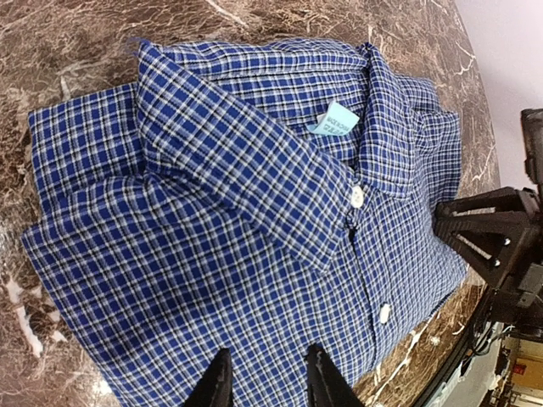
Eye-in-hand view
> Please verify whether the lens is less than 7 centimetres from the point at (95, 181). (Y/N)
N
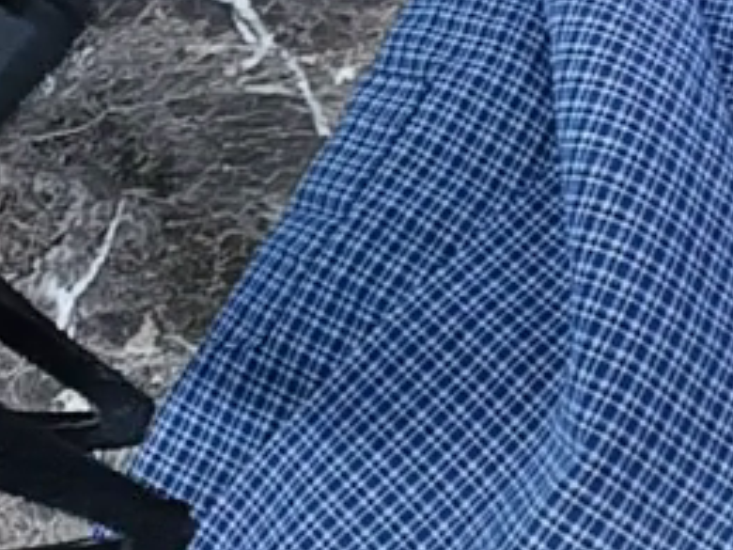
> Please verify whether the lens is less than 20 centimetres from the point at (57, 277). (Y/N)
N
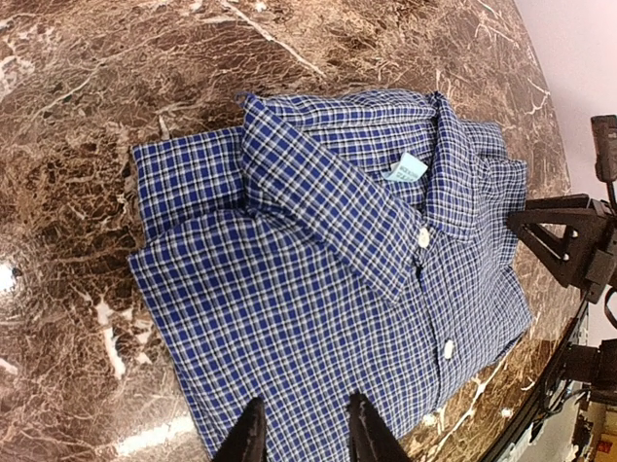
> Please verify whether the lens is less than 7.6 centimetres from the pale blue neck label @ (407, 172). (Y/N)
N
